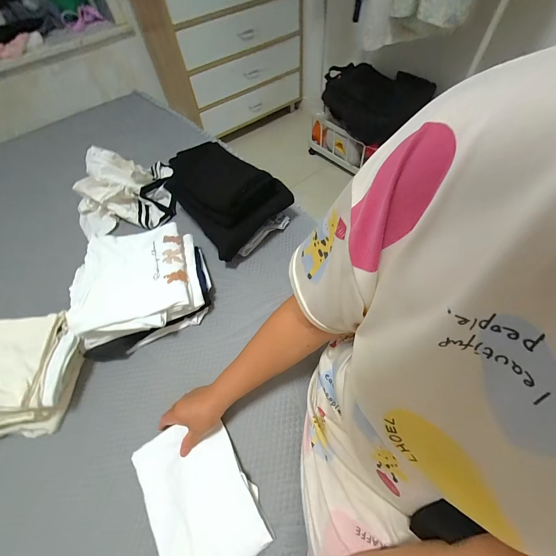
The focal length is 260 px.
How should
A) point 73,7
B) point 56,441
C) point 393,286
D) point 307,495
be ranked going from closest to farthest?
point 393,286 → point 307,495 → point 56,441 → point 73,7

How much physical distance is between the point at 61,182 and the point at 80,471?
1.238 metres

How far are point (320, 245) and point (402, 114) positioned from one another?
1259 millimetres

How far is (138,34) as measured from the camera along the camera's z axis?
4.733ft

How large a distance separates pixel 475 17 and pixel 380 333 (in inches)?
47.31

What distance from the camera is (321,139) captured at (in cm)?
159.4

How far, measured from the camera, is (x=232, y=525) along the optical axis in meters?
0.396

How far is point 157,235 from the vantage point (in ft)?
1.974

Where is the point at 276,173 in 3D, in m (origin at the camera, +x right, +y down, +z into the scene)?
(-0.007, -0.686, 1.732)

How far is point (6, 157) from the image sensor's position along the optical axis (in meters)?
1.044

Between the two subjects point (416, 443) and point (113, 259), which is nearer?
point (416, 443)

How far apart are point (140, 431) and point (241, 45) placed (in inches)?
69.79

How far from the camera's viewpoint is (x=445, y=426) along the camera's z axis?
8.59 inches

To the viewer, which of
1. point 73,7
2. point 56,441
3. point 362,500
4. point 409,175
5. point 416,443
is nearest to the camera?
point 409,175

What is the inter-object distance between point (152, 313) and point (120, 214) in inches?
15.93

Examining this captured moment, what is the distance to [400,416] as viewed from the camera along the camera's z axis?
0.251 m

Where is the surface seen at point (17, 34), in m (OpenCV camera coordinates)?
(-1.180, -1.101, 1.190)

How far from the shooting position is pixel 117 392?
53.1 centimetres

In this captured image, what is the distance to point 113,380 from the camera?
542 millimetres

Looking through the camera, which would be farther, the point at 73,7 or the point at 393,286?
the point at 73,7

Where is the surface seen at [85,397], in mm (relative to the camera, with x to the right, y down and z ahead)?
(-386, 240, 526)

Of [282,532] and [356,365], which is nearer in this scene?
[356,365]

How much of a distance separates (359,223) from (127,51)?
5.834 feet
